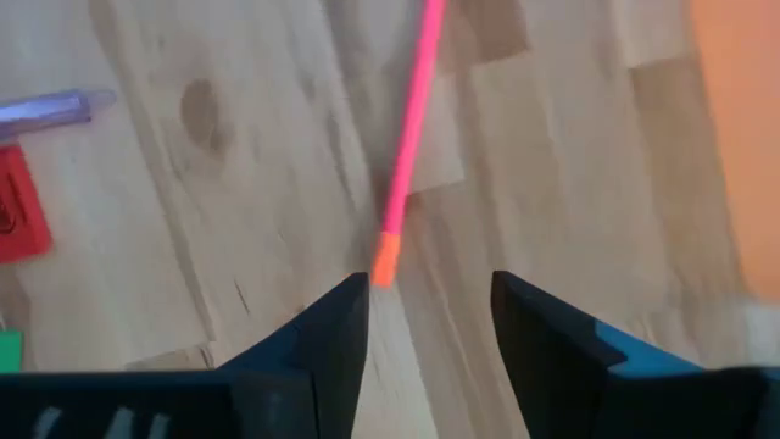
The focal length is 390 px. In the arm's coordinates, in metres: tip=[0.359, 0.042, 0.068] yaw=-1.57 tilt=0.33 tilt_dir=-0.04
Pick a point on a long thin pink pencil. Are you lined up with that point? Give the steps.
Long thin pink pencil: at (385, 262)
Where the gripper would land: (418, 255)
Gap right in the image ≈ -0.015 m
Gap up in the image ≈ -0.003 m
Image right, in the arm's axes = (cos(yaw), sin(yaw)) = (cos(-1.57), sin(-1.57)) = (0.001, -1.000)
Image up, in the arm's axes = (-sin(yaw), cos(yaw)) = (1.000, 0.001)
Move = gap right × image right + gap up × image up = -0.015 × (0.001, -1.000) + (-0.003) × (1.000, 0.001) = (-0.003, 0.015) m
Target = tip + move = (0.359, 0.042) + (-0.003, 0.015) = (0.356, 0.057) m
Length of the move = √((-0.003)² + 0.015²) = 0.015 m
Lined up (within 0.02 m)? 0.015 < 0.02, so yes
